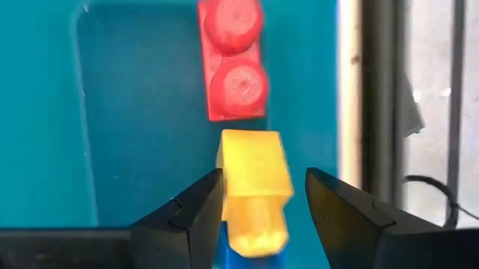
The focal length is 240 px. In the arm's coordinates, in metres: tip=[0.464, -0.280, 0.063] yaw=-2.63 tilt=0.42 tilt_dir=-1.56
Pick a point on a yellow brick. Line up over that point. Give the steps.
Yellow brick: pixel (250, 158)
Spot straight below the gripper: (264, 176)
Offset right in the image ≈ -0.006 m
Offset up in the image ≈ 0.008 m
Image right, in the arm's axes = (cos(yaw), sin(yaw)) = (cos(-2.63), sin(-2.63)) = (-0.872, -0.490)
Image up, in the arm's axes = (-sin(yaw), cos(yaw)) = (0.490, -0.872)
Move = offset right × image right + offset up × image up = -0.006 × (-0.872, -0.490) + 0.008 × (0.490, -0.872) = (0.009, -0.004) m
New position = tip + move = (0.464, -0.280) + (0.009, -0.004) = (0.473, -0.284) m
Length of the move = √(0.009² + (-0.004)²) = 0.010 m
Lined up before moving (within 0.02 m)? 0.010 < 0.02, so yes
